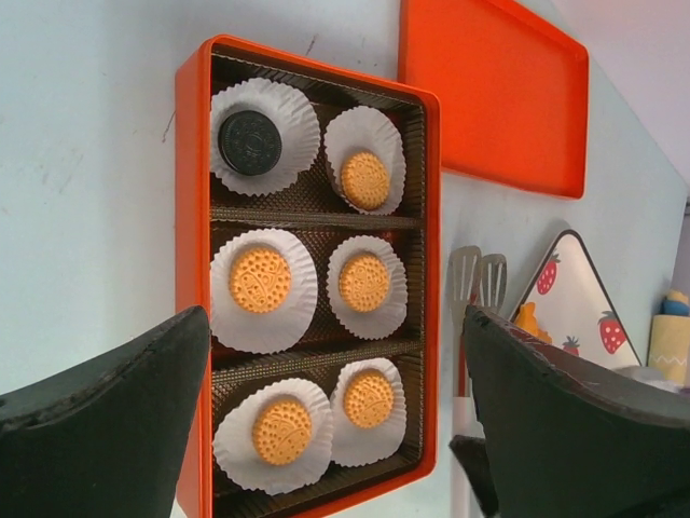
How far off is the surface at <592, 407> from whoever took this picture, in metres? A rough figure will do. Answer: The depth is 0.07m.
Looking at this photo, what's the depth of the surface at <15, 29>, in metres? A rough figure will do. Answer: The surface at <15, 29> sits about 0.26m away.
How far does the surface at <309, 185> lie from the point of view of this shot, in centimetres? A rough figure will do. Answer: The depth is 37cm.
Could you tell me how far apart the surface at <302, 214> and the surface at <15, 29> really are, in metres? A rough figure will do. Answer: Just about 0.20m.
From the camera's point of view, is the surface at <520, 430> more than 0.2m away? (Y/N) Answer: N
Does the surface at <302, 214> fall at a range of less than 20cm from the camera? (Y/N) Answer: N
